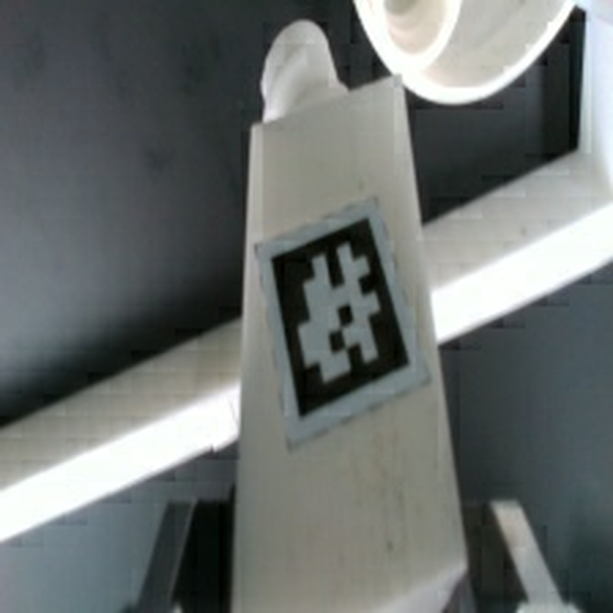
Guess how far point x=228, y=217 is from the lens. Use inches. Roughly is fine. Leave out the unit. 9
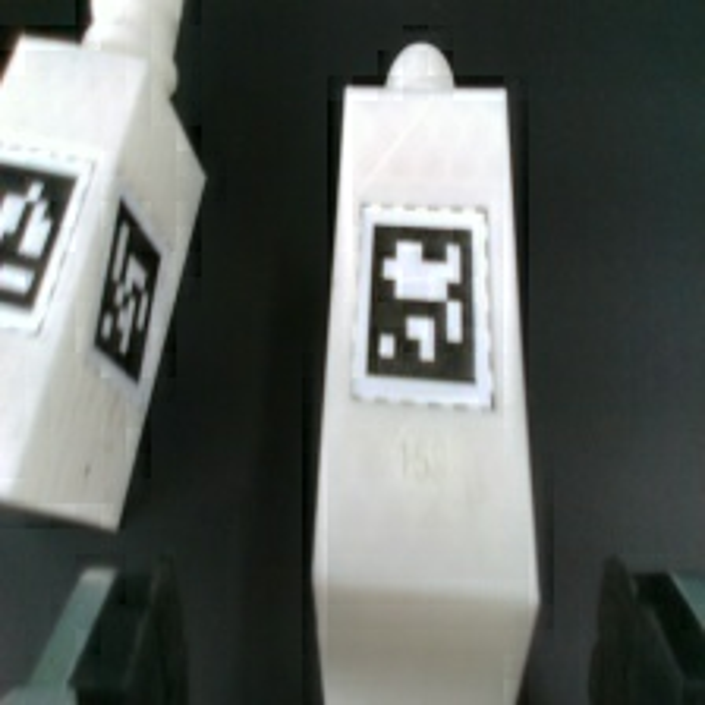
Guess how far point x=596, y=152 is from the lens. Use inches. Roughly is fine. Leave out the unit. 6
